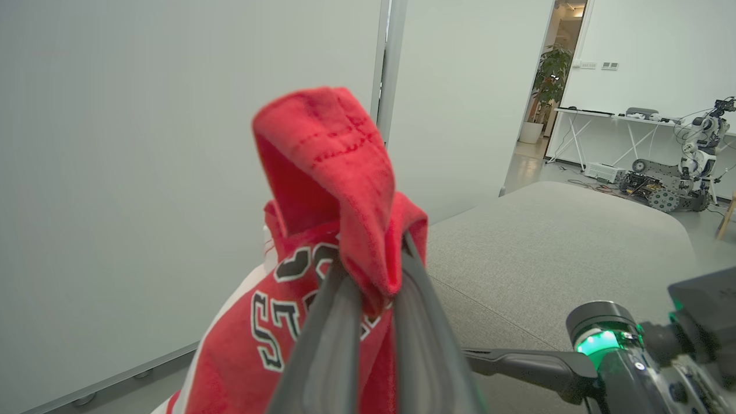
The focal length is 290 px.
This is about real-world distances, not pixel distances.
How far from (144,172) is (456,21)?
888mm

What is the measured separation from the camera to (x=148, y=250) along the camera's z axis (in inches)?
19.35

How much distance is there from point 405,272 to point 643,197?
3465 millimetres

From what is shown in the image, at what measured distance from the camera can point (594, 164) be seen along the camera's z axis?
3193 mm

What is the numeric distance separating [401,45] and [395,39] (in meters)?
0.026

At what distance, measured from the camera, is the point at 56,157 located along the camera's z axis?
0.366 meters

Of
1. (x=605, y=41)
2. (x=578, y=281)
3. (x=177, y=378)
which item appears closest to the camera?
(x=578, y=281)

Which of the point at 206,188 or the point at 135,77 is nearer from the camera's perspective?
the point at 135,77

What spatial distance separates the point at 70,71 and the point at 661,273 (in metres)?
1.025

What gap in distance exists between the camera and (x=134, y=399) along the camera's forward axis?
0.551 metres

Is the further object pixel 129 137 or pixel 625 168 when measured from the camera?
pixel 625 168

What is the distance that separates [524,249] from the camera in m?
0.565

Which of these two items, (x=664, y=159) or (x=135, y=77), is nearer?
(x=135, y=77)

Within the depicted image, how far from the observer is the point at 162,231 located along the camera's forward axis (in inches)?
19.58

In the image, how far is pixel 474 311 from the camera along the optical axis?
17.95 inches

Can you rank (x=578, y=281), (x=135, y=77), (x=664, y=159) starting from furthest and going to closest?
(x=664, y=159)
(x=578, y=281)
(x=135, y=77)

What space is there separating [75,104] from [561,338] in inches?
29.14

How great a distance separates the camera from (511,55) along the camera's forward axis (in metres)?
1.114

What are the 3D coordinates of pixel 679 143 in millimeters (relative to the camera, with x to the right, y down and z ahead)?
(2980, -606, 2542)

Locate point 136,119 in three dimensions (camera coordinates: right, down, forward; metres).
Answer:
(-0.350, -0.132, 0.413)

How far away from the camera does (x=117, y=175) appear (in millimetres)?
423

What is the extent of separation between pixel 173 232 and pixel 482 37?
1.067m

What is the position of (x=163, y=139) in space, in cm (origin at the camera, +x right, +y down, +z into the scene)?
(-33.0, -11.0, 44.6)
